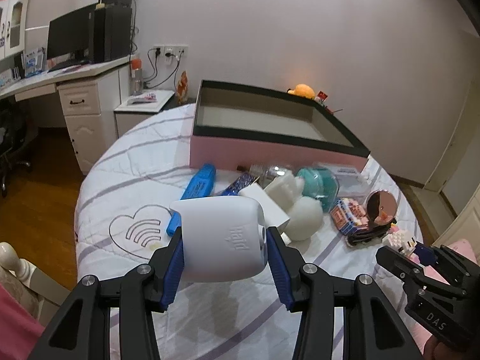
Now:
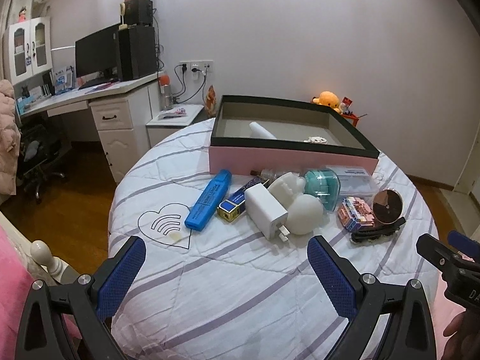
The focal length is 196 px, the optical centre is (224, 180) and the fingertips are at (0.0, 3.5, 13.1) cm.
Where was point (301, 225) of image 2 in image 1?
[301, 230]
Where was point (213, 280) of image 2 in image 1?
[208, 301]
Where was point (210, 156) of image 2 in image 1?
[191, 148]
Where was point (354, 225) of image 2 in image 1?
[350, 229]
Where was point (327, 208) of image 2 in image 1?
[324, 211]
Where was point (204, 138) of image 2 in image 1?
[180, 126]
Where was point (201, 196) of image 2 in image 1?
[183, 196]
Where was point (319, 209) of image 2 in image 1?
[319, 213]
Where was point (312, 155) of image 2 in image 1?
[304, 151]
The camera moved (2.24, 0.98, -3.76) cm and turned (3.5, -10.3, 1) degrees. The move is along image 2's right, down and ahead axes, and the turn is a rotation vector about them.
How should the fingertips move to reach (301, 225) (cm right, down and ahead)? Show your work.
Match in image 1: (301, 230)
Lens distortion: small
Corrected for the turn = (301, 230) rotated by (-3.5, 10.3, -1) degrees = (348, 247)
Disparity in x = 348 - 301 = 47 px
Pixels from centre = 348 - 224 = 124 px
Depth = (focal length * move right - pixels from centre * move ahead) / disparity = (196 * 2.24 - 124 * (-3.76)) / 47 = (439.04 - (-466.24)) / 47 = 905.28 / 47 = 19.3 cm
Right of the camera: about 8.2 cm
Down from the camera: about 4.7 cm
Offset = (right, down, depth) - fingertips = (8.2, 4.7, 19.3) - (0.0, 3.5, 13.1) = (8.2, 1.2, 6.2) cm
If I closed now, would that point be between the fingertips? no
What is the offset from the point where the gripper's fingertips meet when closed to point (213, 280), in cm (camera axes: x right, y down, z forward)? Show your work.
Match in image 1: (208, 301)
Lens distortion: too large to triangulate
Depth by eye: about 16.0 cm
Right of the camera: about -1.0 cm
Down from the camera: about 8.9 cm
Offset = (right, down, depth) - fingertips = (-1.0, 8.9, 16.0) - (0.0, 3.5, 13.1) = (-1.0, 5.4, 2.9) cm
If I closed now, would that point be between the fingertips? no
